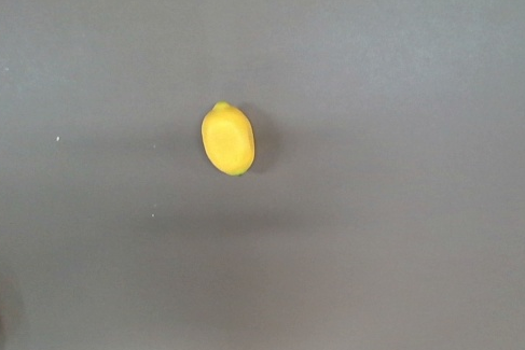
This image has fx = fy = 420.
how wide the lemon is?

2.4 inches.

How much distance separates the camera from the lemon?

19.7 inches.

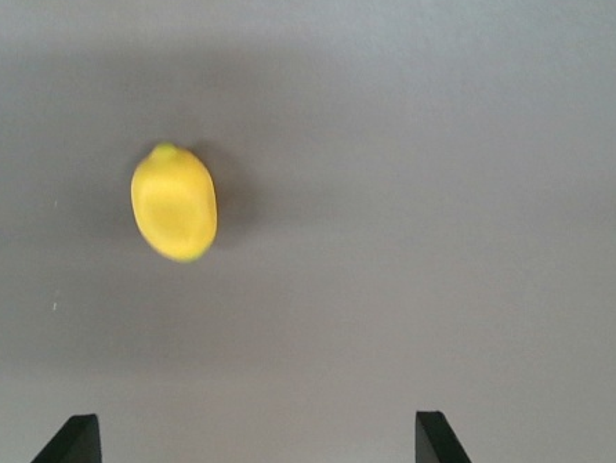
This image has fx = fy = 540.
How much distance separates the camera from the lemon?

15.4 inches.

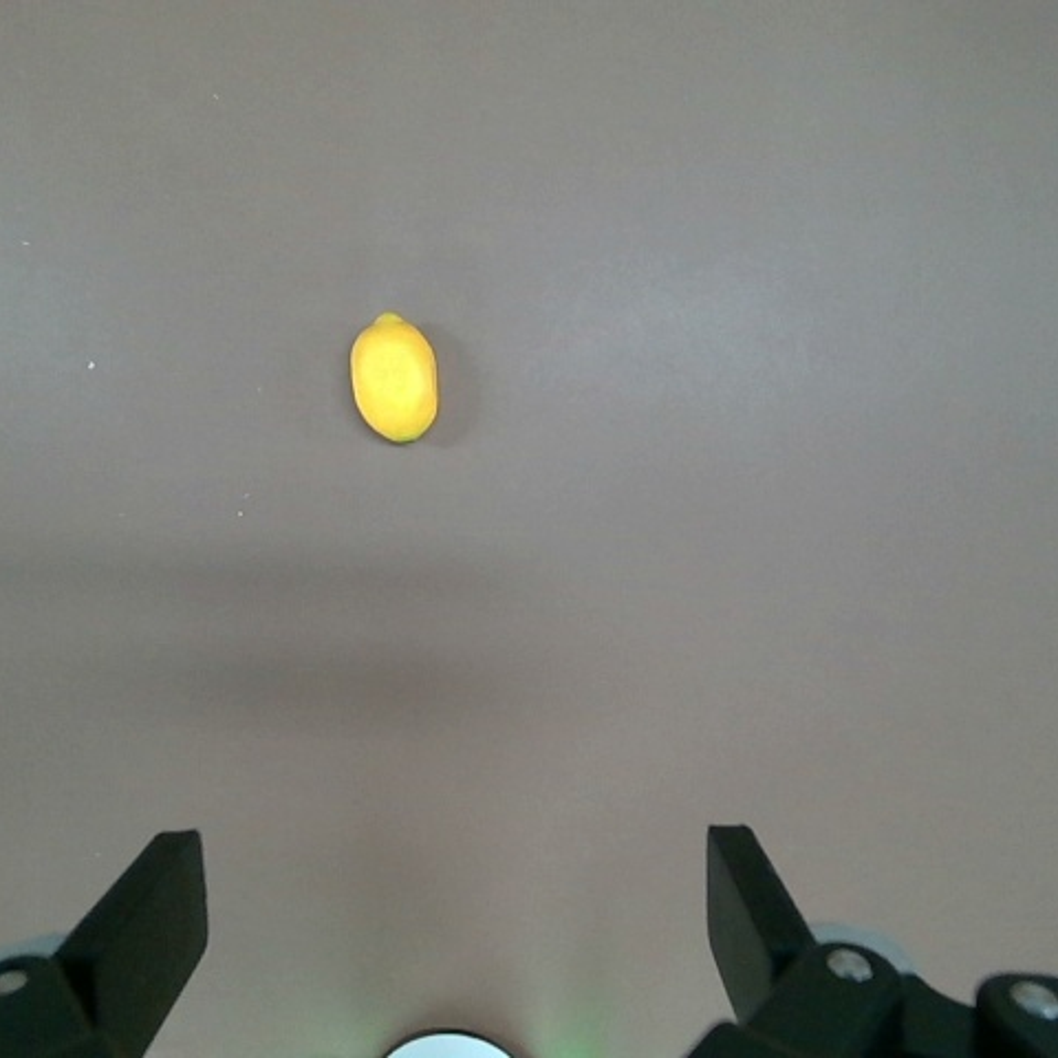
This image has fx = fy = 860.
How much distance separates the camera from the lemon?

23.3 inches.

